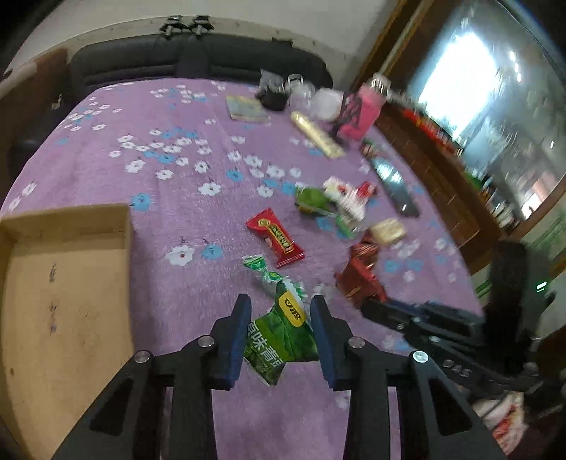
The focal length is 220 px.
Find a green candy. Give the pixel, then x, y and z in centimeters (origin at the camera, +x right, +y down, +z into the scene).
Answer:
[261,269], at (-1.6, 2.2, 19.3)

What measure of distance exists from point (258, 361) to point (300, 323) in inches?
1.30

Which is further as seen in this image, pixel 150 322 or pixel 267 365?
pixel 150 322

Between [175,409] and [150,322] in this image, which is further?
[150,322]

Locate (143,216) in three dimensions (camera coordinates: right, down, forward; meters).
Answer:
(-0.144, -0.030, 0.196)

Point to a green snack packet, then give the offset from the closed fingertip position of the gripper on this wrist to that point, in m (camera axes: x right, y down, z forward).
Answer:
(279, 336), offset (0.000, 0.016, -0.018)

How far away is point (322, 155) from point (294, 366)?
0.351 metres

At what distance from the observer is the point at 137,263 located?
170 mm

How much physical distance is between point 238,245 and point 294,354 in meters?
0.134

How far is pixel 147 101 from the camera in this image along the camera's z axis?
12.55 inches

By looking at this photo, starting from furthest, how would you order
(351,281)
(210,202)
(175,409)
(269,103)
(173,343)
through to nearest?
(269,103)
(210,202)
(351,281)
(173,343)
(175,409)

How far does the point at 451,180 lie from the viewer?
29.16 inches

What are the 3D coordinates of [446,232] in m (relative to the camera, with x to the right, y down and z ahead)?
(0.383, -0.028, 0.393)

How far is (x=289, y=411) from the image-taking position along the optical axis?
0.144m

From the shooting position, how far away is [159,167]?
0.772 ft

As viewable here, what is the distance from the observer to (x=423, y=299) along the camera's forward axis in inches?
10.39

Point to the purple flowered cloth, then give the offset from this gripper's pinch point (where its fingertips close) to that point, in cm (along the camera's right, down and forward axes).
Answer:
(169, 184), offset (-13.0, -10.6, 9.8)

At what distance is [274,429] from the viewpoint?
131 millimetres

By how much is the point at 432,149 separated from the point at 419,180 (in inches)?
7.27

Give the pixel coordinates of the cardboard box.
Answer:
(67, 283)

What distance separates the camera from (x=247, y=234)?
0.229 meters

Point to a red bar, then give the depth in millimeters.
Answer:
(276, 237), 221 millimeters
